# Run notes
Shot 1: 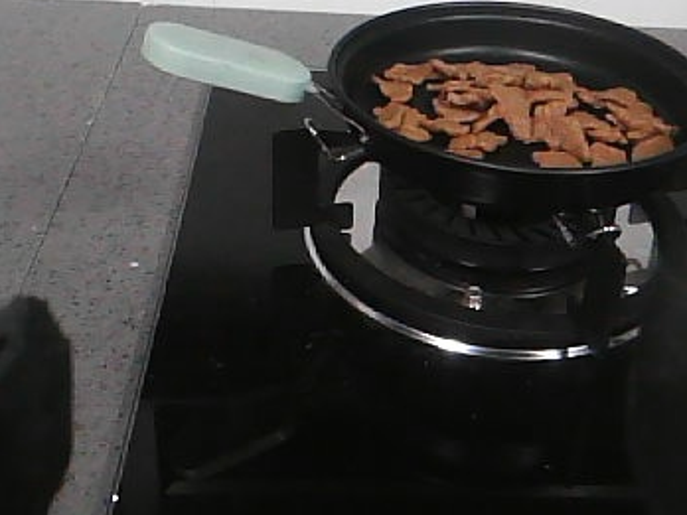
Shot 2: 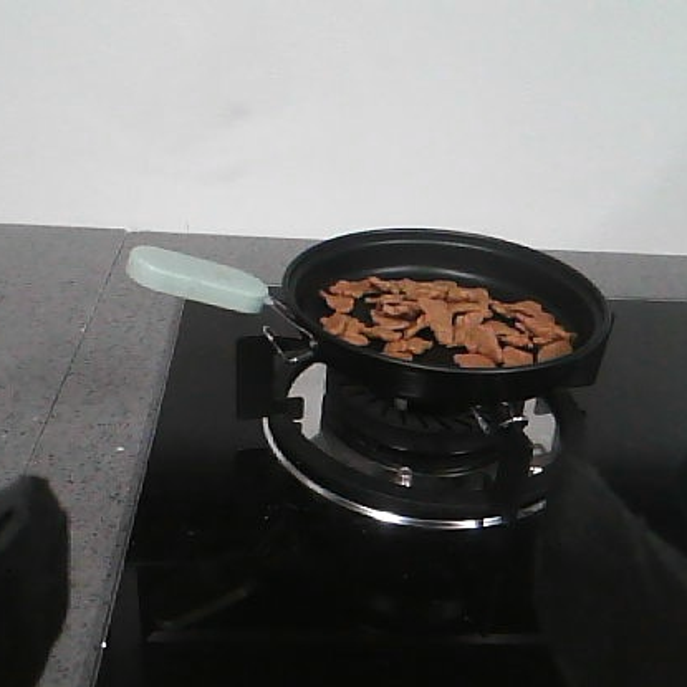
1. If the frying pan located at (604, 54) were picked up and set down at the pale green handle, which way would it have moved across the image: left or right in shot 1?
left
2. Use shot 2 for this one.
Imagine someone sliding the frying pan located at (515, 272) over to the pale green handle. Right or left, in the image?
left
